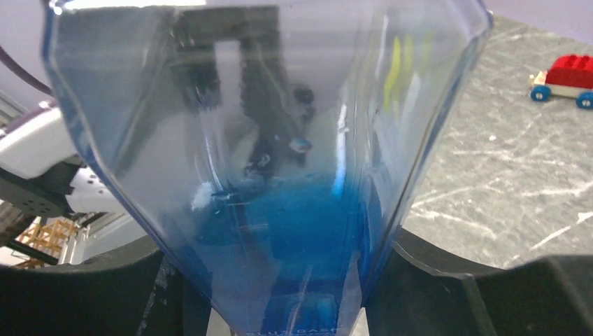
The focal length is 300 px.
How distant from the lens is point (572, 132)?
1.575 feet

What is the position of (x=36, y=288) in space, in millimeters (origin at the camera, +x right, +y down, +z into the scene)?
(-41, 19, 46)

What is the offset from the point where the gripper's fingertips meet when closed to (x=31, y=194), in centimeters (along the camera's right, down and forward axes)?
(-36.0, 2.0, 25.7)

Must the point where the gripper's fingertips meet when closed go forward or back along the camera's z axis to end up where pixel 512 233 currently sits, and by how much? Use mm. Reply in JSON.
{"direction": "forward", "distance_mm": 278}

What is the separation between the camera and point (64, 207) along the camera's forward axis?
44.1 cm

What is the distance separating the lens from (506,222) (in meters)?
0.438

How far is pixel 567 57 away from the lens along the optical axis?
49.4 centimetres

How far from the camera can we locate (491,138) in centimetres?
53.0

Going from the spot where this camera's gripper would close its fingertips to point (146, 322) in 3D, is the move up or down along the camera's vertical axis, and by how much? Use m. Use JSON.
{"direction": "down", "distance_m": 0.019}

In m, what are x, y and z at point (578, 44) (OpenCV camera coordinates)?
(0.535, -0.236, 0.581)

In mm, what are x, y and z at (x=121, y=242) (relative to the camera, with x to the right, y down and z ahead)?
(-457, 192, 761)

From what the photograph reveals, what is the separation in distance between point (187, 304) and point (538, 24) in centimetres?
84.8

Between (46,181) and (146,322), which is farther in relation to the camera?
(46,181)

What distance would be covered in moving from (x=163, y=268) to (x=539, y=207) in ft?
1.704

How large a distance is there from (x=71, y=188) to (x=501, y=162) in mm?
671

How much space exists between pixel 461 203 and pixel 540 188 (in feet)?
0.364

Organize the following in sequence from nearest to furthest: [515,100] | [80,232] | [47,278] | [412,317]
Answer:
1. [47,278]
2. [412,317]
3. [515,100]
4. [80,232]

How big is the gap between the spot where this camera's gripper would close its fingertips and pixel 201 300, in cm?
5.8

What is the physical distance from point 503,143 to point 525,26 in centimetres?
34.5

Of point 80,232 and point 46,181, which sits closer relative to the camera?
point 46,181

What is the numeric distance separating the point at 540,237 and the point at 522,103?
266 mm

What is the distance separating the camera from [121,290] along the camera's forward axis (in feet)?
0.206

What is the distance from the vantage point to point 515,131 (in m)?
0.520

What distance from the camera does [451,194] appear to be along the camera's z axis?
0.498 metres

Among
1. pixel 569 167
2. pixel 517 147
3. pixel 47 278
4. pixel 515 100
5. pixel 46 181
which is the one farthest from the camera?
pixel 515 100

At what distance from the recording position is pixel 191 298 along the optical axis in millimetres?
102

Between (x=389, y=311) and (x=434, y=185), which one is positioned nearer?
(x=389, y=311)
